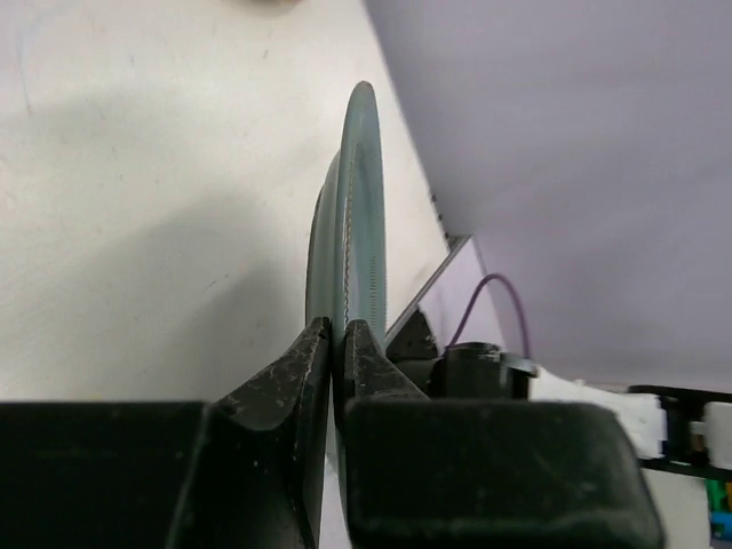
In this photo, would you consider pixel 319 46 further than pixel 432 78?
No

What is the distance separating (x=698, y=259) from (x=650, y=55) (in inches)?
9.61

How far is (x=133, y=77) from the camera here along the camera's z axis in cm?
29.4

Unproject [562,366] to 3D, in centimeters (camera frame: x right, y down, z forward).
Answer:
(33.0, 14.1, 72.1)

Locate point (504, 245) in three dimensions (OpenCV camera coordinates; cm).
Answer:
(21.5, -4.9, 65.5)

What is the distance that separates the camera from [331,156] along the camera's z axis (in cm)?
44.7

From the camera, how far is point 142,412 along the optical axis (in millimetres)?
34

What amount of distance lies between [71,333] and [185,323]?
7.1cm

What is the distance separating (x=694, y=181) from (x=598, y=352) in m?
0.286

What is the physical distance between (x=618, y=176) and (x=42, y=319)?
0.580m

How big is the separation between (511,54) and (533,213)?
203 millimetres

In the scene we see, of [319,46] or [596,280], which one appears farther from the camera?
[596,280]

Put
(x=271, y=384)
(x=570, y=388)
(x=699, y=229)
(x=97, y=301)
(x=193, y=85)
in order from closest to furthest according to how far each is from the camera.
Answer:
(x=271, y=384) → (x=97, y=301) → (x=193, y=85) → (x=570, y=388) → (x=699, y=229)

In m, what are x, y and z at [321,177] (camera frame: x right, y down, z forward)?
(-0.034, -0.097, 0.433)

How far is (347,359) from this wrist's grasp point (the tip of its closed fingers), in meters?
0.045

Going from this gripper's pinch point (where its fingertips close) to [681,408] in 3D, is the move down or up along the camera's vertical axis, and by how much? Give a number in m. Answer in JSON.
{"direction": "down", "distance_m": 0.122}

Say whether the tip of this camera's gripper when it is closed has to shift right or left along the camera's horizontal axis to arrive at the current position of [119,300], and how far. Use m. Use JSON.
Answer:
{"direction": "left", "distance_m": 0.142}

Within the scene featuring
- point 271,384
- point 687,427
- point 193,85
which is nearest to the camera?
point 271,384

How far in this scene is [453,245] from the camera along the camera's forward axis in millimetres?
661

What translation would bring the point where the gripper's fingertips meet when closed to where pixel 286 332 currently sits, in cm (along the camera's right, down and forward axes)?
(-5.5, 2.8, 23.2)

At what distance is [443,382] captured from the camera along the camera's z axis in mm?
410

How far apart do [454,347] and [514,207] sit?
290 mm

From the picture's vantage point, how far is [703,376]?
2.011ft

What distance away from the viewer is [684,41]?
438 millimetres

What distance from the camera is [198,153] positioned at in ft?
1.076

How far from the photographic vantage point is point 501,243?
65.6 cm

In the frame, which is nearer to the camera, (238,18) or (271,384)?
(271,384)
